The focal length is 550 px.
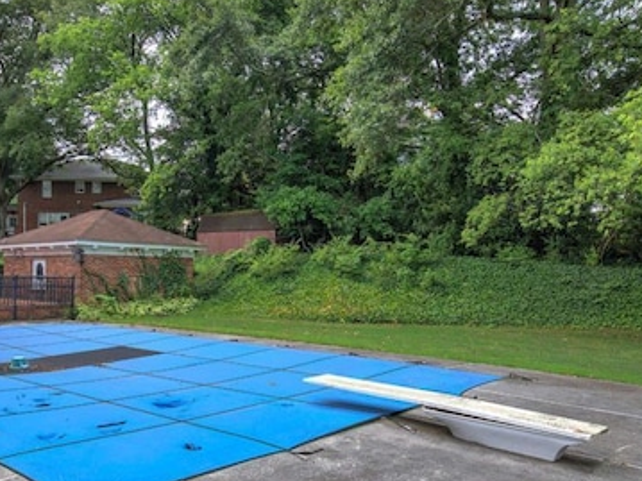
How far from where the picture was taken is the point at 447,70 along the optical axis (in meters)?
21.8

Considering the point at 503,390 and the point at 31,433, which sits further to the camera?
the point at 503,390

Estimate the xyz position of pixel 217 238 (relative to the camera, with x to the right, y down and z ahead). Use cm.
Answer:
(-500, -6, 2597)

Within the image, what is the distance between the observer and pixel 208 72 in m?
21.9

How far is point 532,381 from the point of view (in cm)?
933

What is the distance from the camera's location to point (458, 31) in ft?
66.0

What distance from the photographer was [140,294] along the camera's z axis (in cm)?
1957

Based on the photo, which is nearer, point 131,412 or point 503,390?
point 131,412

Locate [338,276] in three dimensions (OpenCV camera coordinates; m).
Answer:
(0.57, 1.31, 19.76)

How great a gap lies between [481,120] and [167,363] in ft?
48.6

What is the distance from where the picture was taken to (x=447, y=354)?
1173 cm

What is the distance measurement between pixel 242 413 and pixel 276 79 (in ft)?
67.7

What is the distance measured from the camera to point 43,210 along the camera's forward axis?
41.2 meters

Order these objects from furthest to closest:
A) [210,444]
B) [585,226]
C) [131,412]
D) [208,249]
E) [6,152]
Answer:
[6,152] > [208,249] > [585,226] > [131,412] > [210,444]

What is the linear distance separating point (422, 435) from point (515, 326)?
12.5m

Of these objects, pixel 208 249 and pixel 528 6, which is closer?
pixel 528 6

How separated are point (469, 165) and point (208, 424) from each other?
611 inches

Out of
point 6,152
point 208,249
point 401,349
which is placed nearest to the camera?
point 401,349

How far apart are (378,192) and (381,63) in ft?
24.5

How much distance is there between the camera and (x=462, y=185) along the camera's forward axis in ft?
67.0

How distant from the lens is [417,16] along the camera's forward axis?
17847mm

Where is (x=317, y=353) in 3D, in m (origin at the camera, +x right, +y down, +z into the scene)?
(-0.10, 2.34, 11.32)

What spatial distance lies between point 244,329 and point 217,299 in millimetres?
6018
